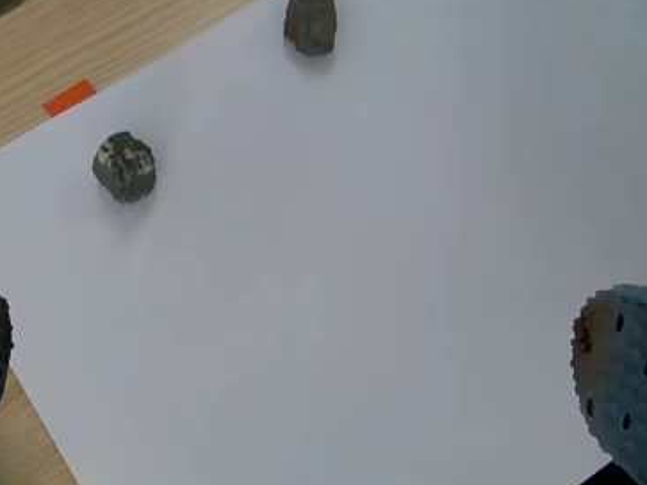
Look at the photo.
Give your best guess for how wide the grey-brown speckled mineral at <123, 161> is.
A) 0.5 in
B) 0.9 in
B) 0.9 in
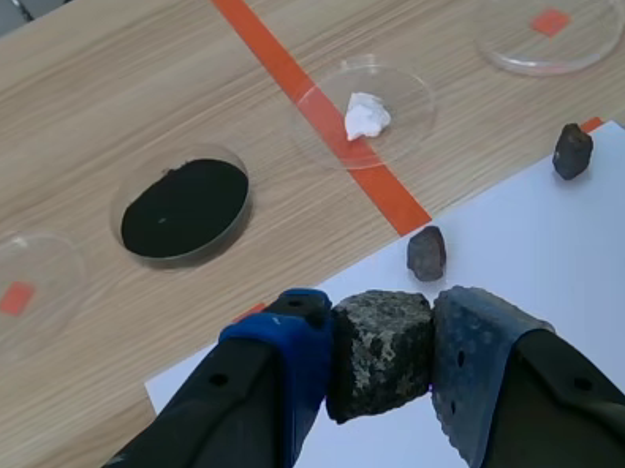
Give your best guess for how wide the black powder dish at <192, 212> is.
A) 2.3 in
B) 3.2 in
B) 3.2 in
